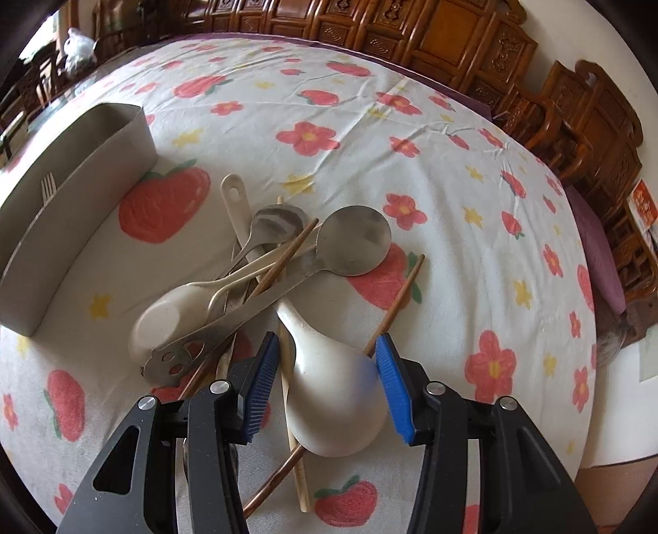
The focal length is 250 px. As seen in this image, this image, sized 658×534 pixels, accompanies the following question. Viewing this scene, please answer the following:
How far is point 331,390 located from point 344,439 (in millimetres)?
25

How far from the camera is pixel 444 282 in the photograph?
16.3cm

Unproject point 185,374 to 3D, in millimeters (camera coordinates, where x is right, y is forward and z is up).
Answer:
(-73, 108, -50)

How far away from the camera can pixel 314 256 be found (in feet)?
0.485

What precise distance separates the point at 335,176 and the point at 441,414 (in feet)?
0.574

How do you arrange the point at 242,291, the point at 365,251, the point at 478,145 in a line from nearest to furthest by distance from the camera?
the point at 242,291, the point at 365,251, the point at 478,145

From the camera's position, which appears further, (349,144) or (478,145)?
(478,145)

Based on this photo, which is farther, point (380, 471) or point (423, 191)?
point (423, 191)

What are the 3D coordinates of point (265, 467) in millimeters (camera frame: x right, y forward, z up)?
(-31, 98, -95)

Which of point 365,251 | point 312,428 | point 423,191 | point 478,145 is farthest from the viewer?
point 478,145

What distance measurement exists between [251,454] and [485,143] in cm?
44.6

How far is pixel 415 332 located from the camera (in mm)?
144

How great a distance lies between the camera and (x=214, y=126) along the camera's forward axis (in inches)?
7.72

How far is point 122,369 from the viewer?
0.102m

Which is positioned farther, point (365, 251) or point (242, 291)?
point (365, 251)

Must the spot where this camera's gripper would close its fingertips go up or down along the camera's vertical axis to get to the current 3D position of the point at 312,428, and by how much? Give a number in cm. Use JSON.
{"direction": "down", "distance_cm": 2.8}

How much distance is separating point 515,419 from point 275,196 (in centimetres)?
18.0

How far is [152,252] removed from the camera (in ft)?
0.441

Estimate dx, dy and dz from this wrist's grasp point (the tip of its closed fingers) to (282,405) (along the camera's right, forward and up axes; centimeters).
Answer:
(-2.4, -1.5, -2.8)

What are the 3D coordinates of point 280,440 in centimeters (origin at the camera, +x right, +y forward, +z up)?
(-2.4, 10.6, -8.2)

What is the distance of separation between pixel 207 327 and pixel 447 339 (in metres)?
0.138

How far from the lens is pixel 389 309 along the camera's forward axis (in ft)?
0.480

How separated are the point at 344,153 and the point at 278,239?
11.1 centimetres

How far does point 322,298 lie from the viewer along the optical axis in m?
0.142

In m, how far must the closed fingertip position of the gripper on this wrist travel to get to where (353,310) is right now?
0.026

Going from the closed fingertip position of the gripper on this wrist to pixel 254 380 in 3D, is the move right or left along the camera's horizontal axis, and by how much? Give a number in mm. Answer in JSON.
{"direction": "left", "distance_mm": 27}

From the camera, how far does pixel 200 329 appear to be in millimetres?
106
